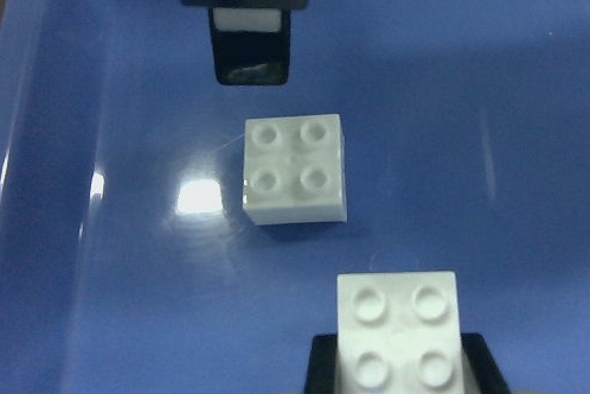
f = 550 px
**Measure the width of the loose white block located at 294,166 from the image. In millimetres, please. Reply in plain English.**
Something like 32 millimeters.

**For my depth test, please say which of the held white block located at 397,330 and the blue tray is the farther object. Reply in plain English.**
Probably the blue tray.

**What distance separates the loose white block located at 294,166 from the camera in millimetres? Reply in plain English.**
176 millimeters from the camera.

